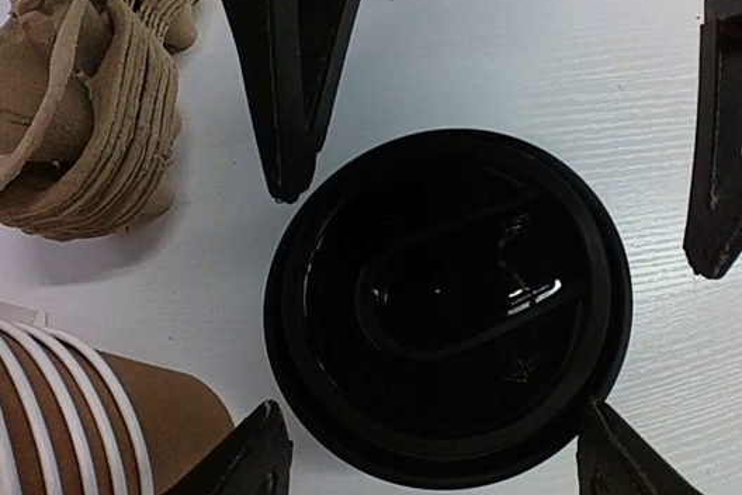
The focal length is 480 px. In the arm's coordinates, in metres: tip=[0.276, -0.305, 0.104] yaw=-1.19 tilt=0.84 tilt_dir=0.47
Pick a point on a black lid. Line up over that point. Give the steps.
Black lid: pixel (447, 298)
Where the gripper would land: (437, 429)
Offset right in the picture: about 0.003 m
Offset up in the picture: about 0.031 m
Picture right, in the arm's axes = (cos(yaw), sin(yaw)) = (cos(-1.19), sin(-1.19)) = (0.372, -0.928)
Picture up, in the arm's axes = (-sin(yaw), cos(yaw)) = (0.928, 0.372)
Move = offset right * picture right + offset up * picture up = 0.003 * (0.372, -0.928) + 0.031 * (0.928, 0.372) = (0.030, 0.009) m
Target = tip + move = (0.276, -0.305) + (0.030, 0.009) = (0.306, -0.296) m
Distance to move = sqrt(0.030^2 + 0.009^2) = 0.031 m
Already lined up (within 0.02 m)? 0.031 >= 0.02, so no
